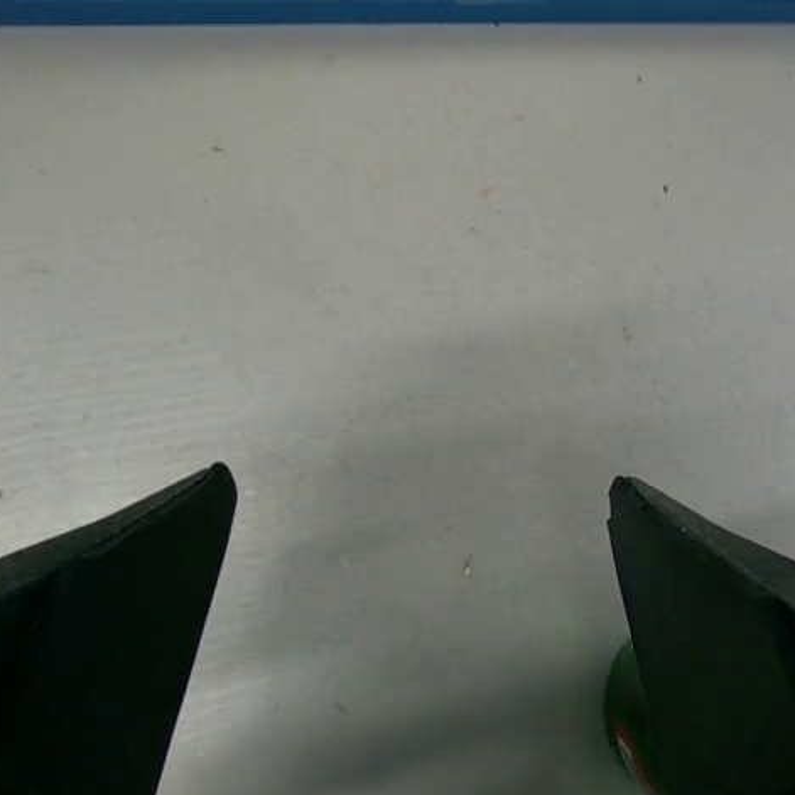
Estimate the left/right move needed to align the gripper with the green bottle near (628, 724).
right 6.2 centimeters
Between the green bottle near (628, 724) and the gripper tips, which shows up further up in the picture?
the gripper tips
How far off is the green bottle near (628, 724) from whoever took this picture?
19.9 centimeters
